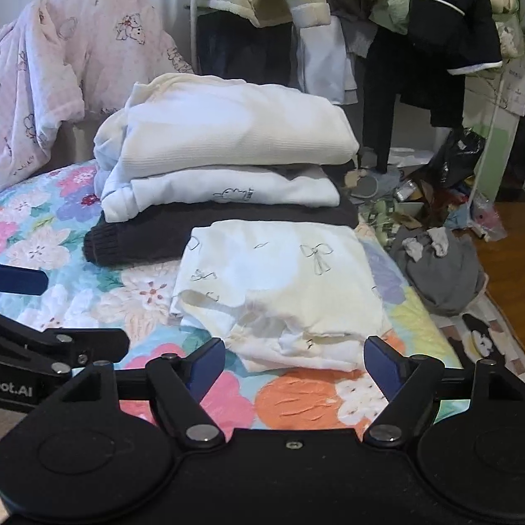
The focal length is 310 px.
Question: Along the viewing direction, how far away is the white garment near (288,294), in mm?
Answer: 234 millimeters.

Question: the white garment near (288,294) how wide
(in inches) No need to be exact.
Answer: 7 inches.

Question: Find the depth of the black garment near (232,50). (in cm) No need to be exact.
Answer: 81 centimeters.

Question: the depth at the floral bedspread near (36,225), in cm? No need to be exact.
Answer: 45 centimeters.

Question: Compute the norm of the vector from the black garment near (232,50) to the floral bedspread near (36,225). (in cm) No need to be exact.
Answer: 79 centimeters.

